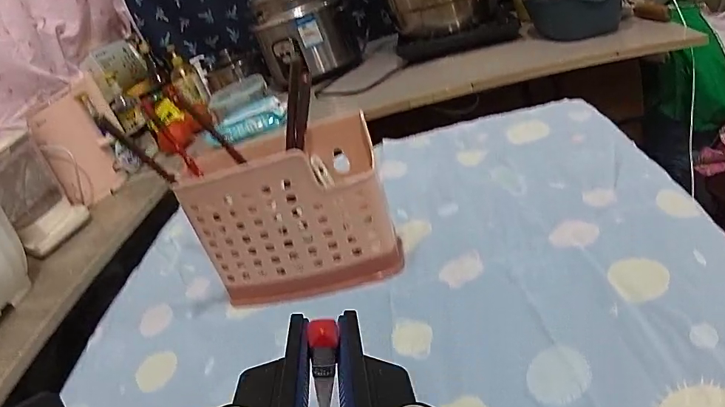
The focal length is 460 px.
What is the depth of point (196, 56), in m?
1.453
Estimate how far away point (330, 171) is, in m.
0.446
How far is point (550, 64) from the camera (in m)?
0.696
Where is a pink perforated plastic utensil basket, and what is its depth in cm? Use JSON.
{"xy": [278, 234], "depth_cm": 41.6}
